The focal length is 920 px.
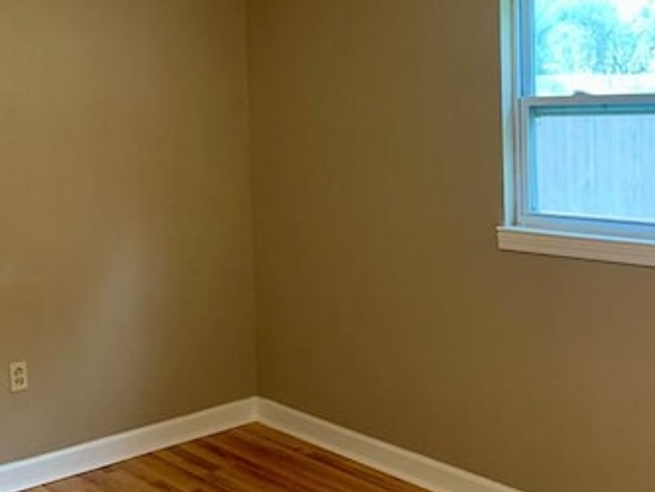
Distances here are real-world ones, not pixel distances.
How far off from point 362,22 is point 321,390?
1591 millimetres

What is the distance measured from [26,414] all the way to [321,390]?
122 cm

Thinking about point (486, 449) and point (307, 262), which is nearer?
point (486, 449)

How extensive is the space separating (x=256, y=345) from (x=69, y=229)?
1.10m

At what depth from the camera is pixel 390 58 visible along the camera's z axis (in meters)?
3.52

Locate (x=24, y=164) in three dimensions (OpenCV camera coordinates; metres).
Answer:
(-1.19, -0.32, 3.58)

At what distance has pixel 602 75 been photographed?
2.96 meters

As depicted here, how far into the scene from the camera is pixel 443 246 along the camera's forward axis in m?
3.44

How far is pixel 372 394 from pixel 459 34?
1500mm

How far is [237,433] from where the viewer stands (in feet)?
13.9

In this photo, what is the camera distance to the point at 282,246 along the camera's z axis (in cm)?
418

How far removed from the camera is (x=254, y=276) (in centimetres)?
436

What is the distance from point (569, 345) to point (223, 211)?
178 cm

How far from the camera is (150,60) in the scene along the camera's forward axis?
12.8 feet

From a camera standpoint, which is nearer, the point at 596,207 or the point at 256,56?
the point at 596,207

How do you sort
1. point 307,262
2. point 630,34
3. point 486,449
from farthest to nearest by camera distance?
point 307,262
point 486,449
point 630,34

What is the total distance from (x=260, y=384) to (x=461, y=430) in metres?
1.22

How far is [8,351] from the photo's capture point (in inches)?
143

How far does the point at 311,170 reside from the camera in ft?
13.0

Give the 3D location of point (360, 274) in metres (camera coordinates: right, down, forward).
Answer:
(0.14, 0.11, 3.80)

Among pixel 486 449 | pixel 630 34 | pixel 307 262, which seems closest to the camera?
pixel 630 34

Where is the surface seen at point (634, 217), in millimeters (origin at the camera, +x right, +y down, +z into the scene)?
(970, -93, 2931)
